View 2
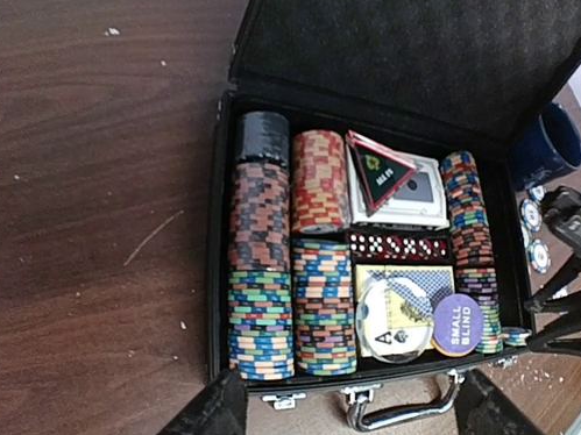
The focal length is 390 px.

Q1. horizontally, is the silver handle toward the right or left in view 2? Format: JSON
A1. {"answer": "right"}

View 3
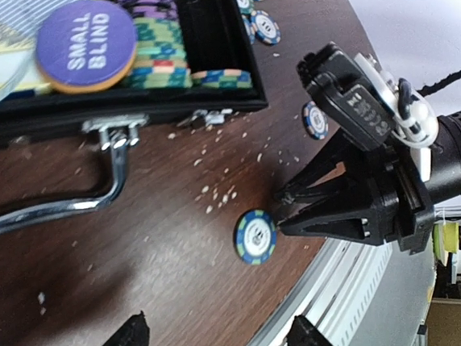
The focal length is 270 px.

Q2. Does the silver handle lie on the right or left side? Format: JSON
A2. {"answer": "left"}

